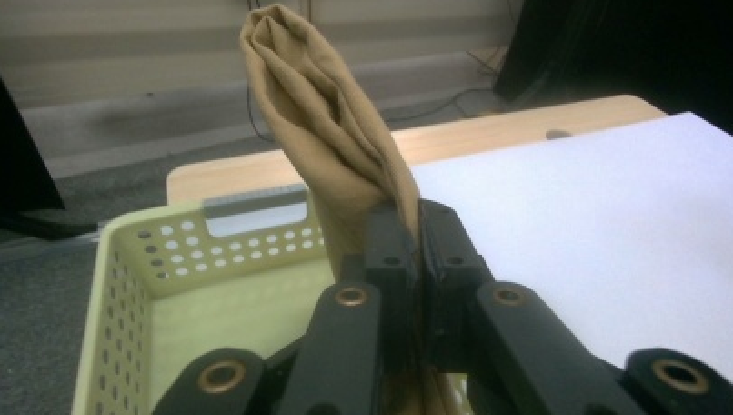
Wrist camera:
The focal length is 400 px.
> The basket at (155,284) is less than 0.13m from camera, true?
no
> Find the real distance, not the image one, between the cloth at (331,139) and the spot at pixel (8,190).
approximately 1.262m
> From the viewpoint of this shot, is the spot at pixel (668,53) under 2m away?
yes
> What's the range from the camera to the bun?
not in this picture
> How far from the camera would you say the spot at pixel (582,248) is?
approximately 0.407m
